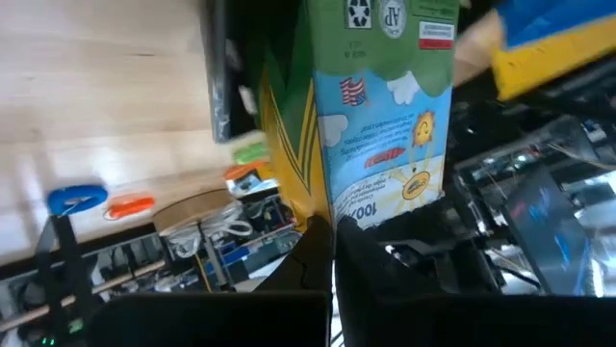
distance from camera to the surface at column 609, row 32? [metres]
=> 0.323
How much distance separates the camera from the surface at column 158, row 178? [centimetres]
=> 34.9
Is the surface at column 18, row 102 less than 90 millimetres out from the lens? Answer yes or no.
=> no
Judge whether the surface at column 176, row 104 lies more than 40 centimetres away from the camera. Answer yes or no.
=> no
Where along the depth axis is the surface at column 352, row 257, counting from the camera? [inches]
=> 2.9
